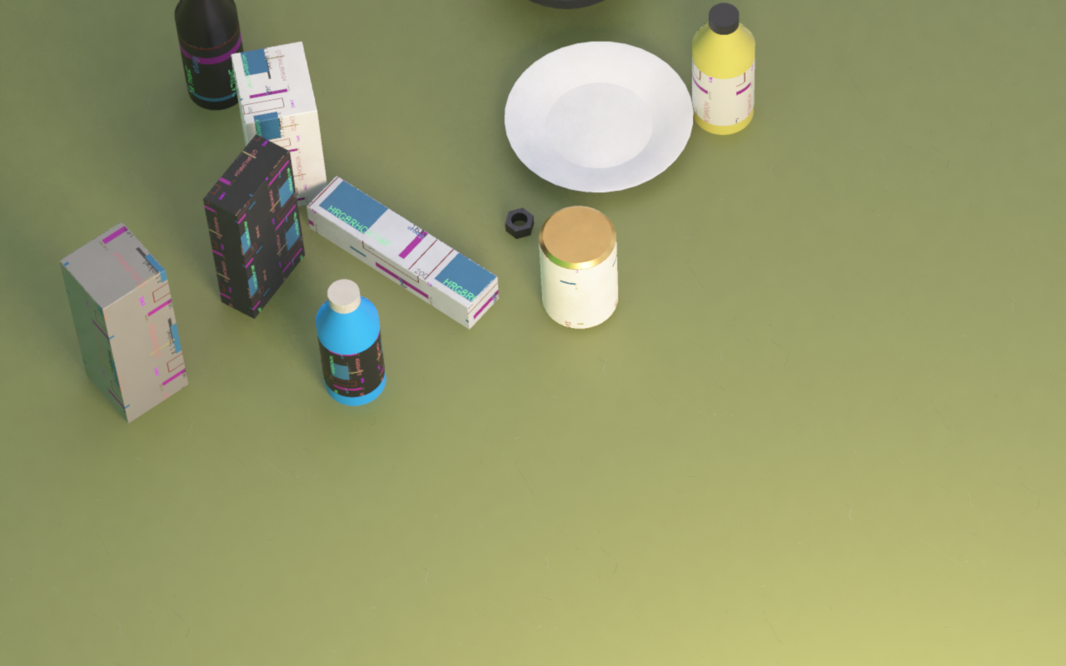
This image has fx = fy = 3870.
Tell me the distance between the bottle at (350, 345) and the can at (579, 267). 0.23 meters
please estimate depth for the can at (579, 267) 3.67 meters
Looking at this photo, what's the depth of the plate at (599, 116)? 3.90 meters
